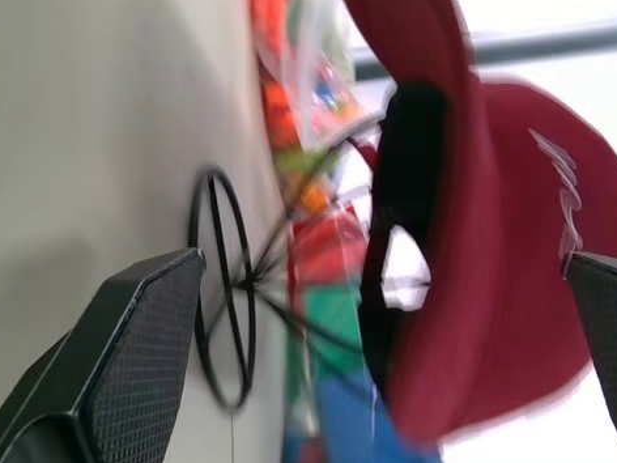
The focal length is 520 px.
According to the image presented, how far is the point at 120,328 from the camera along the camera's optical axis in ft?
0.216

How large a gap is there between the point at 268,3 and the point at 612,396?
16.88 inches

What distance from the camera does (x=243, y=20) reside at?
0.447m

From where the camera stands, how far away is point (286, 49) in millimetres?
438

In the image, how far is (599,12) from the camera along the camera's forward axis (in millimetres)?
868

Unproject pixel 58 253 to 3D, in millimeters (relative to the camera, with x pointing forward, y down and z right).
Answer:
(114, 5, -56)

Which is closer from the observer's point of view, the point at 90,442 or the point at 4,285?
the point at 90,442

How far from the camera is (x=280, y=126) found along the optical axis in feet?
1.539

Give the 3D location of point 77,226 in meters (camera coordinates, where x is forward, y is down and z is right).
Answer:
(0.123, -0.001, -0.056)

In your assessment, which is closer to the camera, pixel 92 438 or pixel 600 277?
pixel 92 438

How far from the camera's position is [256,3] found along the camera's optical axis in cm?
44.9

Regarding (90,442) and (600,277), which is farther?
(600,277)

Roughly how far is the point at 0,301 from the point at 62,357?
0.044m

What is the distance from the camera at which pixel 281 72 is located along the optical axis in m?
0.444

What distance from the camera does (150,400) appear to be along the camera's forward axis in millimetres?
74

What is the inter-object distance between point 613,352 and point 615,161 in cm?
12.2

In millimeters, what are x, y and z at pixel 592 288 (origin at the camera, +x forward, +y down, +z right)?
(94, 10, 52)

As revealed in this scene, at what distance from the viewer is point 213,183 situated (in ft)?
0.793

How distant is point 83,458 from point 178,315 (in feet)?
0.105
